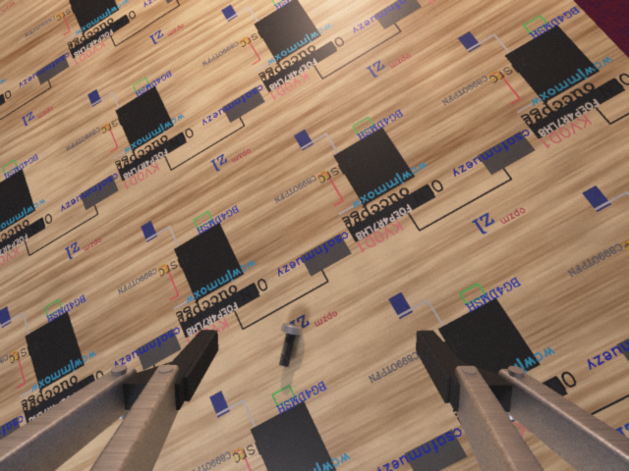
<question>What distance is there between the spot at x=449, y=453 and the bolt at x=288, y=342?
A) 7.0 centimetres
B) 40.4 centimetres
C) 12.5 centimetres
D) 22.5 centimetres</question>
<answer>C)</answer>
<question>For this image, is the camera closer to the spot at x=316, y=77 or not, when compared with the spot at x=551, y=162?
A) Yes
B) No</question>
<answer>B)</answer>
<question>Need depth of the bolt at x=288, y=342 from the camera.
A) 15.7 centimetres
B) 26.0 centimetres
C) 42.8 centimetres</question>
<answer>B)</answer>
